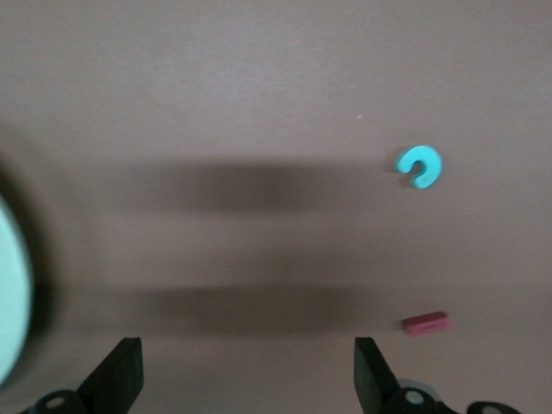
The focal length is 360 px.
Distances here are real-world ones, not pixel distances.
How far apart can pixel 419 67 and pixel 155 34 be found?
147mm

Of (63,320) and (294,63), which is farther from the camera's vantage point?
(63,320)

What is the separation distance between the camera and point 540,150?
0.717ft

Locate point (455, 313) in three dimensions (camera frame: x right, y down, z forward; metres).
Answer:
(0.120, 0.071, 0.239)

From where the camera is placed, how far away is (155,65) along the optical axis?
0.640 ft

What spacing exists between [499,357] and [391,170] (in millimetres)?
157

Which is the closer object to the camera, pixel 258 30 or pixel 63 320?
pixel 258 30

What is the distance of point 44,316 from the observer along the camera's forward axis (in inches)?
8.70

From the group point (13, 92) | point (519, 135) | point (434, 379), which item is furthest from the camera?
point (434, 379)

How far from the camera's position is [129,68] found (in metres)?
0.195

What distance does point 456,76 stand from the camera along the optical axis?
0.206 meters

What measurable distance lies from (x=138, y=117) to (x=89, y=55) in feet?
0.133

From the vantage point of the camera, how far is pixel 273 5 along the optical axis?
19.2 cm

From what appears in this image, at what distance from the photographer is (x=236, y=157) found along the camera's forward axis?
0.208m

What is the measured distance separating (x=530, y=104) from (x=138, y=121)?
228 mm

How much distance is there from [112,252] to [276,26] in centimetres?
16.2

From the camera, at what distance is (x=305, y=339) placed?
0.775ft

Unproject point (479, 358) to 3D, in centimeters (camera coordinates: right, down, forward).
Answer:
(14.1, 10.5, 24.8)

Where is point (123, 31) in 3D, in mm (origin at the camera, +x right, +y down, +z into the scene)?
(-81, -94, 190)

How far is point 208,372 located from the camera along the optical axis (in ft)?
0.778

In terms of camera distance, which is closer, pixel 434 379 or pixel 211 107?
pixel 211 107

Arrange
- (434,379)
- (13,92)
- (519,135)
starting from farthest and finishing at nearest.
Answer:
(434,379) > (519,135) > (13,92)

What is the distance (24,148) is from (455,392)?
31.9 centimetres
